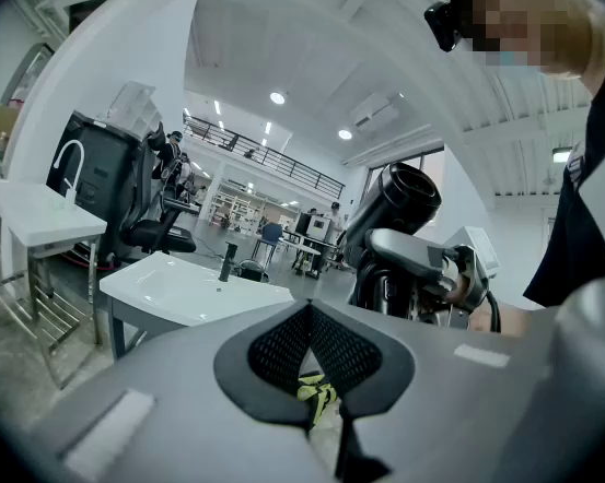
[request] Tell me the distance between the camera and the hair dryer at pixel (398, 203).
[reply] About 0.14 m.
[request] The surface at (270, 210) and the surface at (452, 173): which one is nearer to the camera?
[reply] The surface at (452, 173).
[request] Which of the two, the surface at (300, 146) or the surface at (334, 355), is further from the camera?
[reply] The surface at (300, 146).
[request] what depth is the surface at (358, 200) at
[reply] About 6.06 m.
